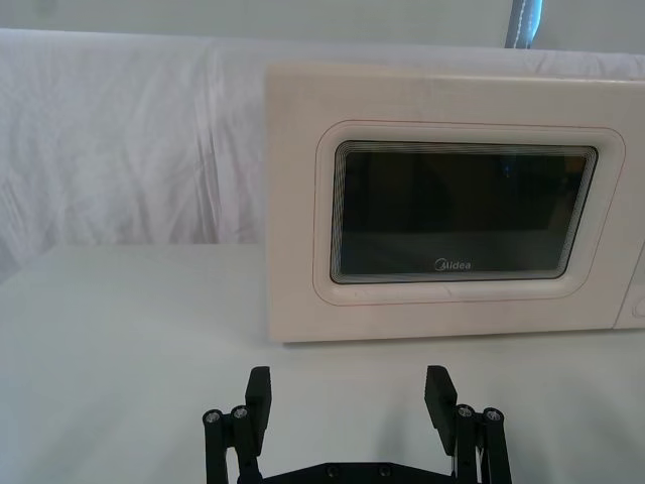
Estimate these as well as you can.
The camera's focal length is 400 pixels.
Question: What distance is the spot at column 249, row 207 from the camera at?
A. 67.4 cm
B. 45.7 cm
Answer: A

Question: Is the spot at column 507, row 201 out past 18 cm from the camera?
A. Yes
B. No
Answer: A

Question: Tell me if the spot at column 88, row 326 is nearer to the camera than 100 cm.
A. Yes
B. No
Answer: A

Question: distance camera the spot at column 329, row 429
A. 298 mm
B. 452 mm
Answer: A

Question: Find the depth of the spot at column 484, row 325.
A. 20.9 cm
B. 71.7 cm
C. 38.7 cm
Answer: C

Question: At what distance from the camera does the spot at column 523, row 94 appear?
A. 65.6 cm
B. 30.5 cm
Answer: B

